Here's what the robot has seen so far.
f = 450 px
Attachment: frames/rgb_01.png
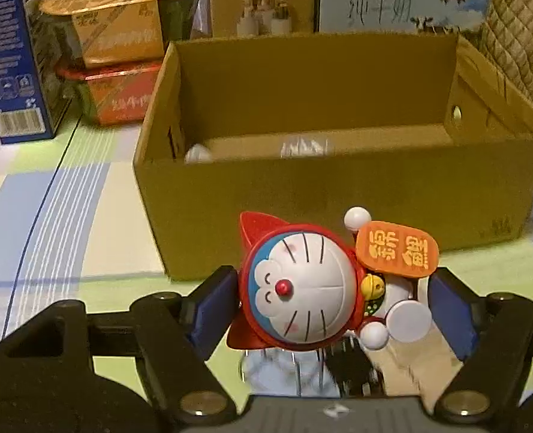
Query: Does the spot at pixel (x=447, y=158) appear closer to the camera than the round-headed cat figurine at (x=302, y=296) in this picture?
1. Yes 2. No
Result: 2
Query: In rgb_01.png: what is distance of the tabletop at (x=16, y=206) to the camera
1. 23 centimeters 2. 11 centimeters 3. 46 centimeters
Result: 3
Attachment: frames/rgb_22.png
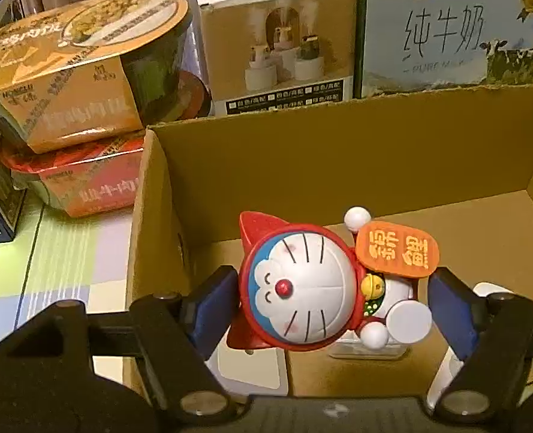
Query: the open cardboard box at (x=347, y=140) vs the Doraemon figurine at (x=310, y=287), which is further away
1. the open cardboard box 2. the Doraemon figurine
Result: 1
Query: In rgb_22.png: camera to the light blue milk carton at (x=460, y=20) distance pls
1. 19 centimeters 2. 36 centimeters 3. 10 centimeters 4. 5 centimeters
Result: 2
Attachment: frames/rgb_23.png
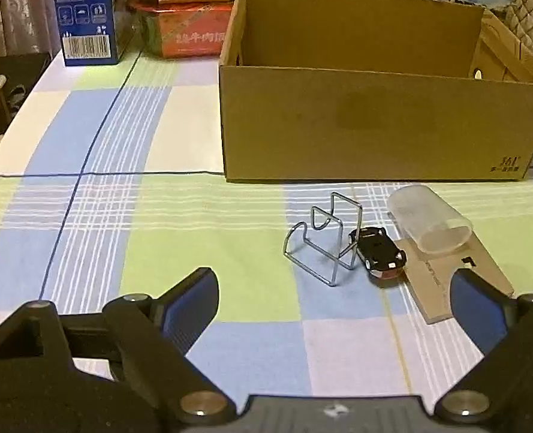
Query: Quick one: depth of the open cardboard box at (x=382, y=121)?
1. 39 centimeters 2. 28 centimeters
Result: 1
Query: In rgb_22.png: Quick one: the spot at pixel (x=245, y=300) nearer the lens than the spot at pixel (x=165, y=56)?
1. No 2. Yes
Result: 2
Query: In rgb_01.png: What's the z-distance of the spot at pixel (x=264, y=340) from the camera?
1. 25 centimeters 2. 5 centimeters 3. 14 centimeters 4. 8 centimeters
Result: 3
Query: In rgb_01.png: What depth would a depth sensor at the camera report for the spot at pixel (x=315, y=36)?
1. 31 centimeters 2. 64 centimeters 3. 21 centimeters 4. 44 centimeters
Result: 4
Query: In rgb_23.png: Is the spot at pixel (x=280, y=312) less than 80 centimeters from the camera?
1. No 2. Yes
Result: 2
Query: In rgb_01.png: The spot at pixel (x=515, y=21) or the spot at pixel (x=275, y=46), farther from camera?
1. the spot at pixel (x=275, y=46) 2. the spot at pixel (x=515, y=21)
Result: 2
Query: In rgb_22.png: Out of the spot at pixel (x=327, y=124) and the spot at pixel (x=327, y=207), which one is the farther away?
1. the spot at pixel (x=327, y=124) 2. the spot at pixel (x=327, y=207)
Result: 2
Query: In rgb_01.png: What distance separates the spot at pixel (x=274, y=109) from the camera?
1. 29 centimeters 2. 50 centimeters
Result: 2
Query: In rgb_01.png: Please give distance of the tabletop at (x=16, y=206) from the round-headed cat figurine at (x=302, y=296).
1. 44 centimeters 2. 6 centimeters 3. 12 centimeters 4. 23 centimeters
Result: 1
